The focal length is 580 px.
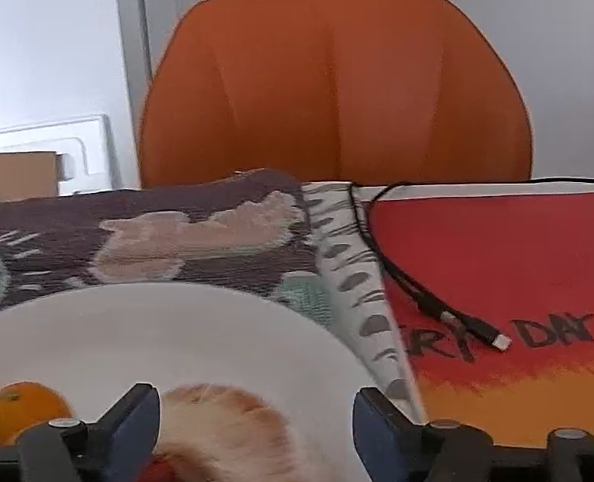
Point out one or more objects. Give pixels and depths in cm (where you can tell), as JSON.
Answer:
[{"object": "black cable", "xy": [429, 297]}, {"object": "red mat", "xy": [585, 290], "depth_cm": 33.5}, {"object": "white plate", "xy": [158, 336], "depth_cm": 25.2}]

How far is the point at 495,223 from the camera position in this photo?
0.42m

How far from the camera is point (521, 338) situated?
29.5cm

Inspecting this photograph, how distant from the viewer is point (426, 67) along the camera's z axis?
70.2cm

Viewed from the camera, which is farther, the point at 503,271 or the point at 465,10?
the point at 465,10

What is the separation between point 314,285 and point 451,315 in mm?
77

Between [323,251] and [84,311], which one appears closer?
[84,311]

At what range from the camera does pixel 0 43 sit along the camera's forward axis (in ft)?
4.83

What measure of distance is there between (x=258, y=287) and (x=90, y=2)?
1454mm

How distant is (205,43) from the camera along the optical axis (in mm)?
674

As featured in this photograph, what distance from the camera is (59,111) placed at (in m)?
1.59

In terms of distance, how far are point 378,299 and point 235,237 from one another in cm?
12.3

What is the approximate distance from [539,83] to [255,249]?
0.93 metres

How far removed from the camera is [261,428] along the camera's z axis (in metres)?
0.20

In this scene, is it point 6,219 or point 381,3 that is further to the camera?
point 381,3

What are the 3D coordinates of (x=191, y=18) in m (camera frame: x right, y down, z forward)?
(-0.127, -0.278, 0.677)

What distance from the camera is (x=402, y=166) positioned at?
0.72 m

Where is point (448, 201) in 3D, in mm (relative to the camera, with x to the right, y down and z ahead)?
(120, -31, 449)
